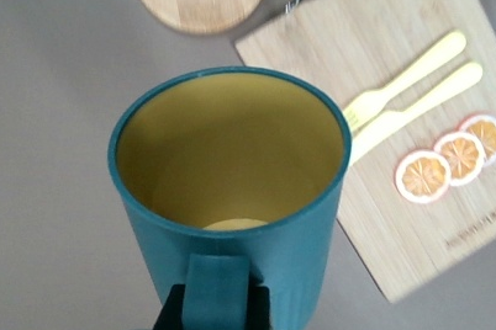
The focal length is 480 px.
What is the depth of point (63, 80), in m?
0.470
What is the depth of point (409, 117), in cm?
49.2
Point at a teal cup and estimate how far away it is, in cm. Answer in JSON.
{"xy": [228, 158], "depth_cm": 20.7}
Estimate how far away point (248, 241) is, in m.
0.139
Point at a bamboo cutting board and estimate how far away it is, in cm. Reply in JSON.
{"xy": [349, 38], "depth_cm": 47.7}
